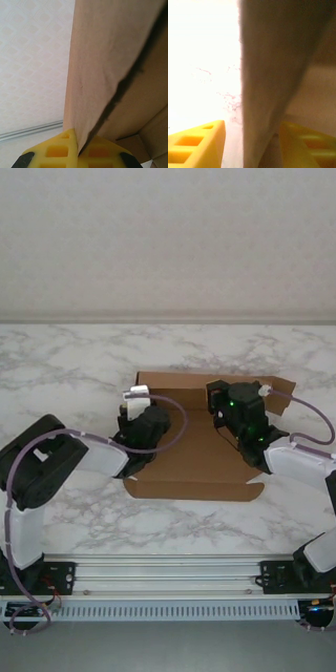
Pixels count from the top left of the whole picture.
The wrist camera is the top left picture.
Depth reading at the pale patterned wall at x=11, y=63 (cm)? Answer: The depth of the pale patterned wall at x=11, y=63 is 44.1 cm.
Given the metal rail at x=11, y=137 and the spot at x=159, y=112, return the one closer to the camera. Answer: Looking at the metal rail at x=11, y=137 and the spot at x=159, y=112, the camera sits closer to the spot at x=159, y=112.
Is the spot at x=161, y=141 located more distant from the camera compared to the spot at x=106, y=150? Answer yes or no. Answer: yes
What depth does the camera see the spot at x=3, y=149 at (cm)? Answer: The picture puts the spot at x=3, y=149 at a depth of 69.5 cm.
How far is the spot at x=31, y=122 from where the picture was taken (cm)? Answer: Seen from the camera, the spot at x=31, y=122 lies at a depth of 73.9 cm.
How far away from the viewer does the spot at x=61, y=20 sit (cm)? Answer: Seen from the camera, the spot at x=61, y=20 lies at a depth of 40.9 cm.
How far off is the spot at x=35, y=45 from whoever took this picture (cm)? Answer: The camera is separated from the spot at x=35, y=45 by 43.3 cm.
Checking: how far is the metal rail at x=11, y=137 from the pale patterned wall at x=11, y=63 (cm)? Answer: Straight-line distance, the metal rail at x=11, y=137 to the pale patterned wall at x=11, y=63: 48.9 cm.
